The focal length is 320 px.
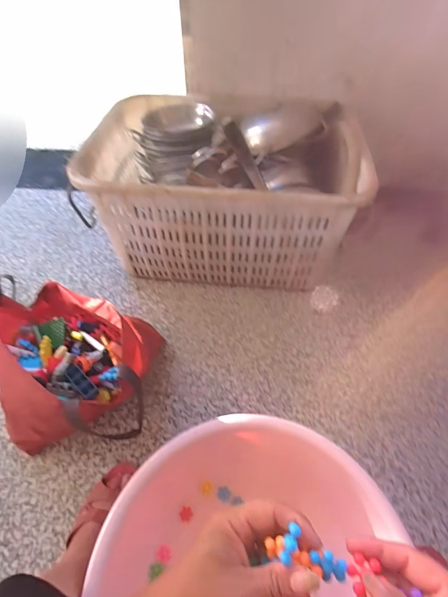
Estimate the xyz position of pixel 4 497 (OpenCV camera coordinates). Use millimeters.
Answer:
(-460, 417, 673)

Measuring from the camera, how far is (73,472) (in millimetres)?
699

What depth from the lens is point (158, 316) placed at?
3.097 ft

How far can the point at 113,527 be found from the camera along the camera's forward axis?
50.4 centimetres

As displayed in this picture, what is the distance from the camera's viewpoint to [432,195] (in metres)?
1.086

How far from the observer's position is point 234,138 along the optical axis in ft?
1.970

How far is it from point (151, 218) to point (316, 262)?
44.8cm

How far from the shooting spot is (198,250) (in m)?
0.851

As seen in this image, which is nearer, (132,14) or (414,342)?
(414,342)

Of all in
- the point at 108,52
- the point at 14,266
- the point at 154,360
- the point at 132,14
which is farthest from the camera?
the point at 132,14

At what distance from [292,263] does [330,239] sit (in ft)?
0.378

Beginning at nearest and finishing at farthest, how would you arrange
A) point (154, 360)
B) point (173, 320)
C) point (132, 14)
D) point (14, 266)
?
1. point (154, 360)
2. point (173, 320)
3. point (14, 266)
4. point (132, 14)

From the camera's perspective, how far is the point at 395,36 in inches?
37.38

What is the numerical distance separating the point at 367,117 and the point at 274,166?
19.05 inches

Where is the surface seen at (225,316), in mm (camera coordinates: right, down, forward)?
(5, 52, 939)

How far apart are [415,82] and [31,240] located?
1348mm

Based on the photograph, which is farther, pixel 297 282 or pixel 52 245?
pixel 52 245

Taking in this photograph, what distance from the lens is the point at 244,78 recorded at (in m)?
0.970

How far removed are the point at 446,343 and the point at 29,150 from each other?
1742 mm

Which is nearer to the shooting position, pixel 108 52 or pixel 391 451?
pixel 391 451

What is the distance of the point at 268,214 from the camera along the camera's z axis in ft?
2.440

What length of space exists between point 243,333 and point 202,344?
121mm

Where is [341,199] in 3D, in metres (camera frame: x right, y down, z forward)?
(0.244, -0.205, 0.665)
